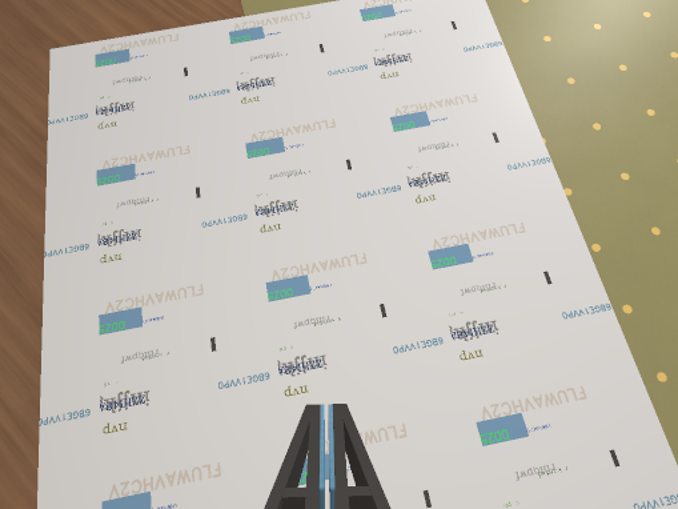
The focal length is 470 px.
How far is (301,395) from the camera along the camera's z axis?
16.8cm

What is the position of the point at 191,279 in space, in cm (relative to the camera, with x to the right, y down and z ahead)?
(-5.7, 1.0, 18.3)

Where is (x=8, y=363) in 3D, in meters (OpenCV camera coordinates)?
(-0.123, 0.041, 0.177)

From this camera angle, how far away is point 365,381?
0.17 metres

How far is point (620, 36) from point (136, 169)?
0.23 meters

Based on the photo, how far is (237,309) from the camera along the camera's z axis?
0.18 m

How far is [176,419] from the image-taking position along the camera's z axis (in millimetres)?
166

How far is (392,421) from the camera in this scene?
16.4cm

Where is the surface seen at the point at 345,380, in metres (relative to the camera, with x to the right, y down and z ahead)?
(0.002, 0.045, 0.169)

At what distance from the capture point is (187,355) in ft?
0.57

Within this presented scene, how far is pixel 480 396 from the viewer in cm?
16.6

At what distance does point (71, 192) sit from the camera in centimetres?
19.8

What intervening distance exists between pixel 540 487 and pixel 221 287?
0.428ft

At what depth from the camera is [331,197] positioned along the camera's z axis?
0.637ft
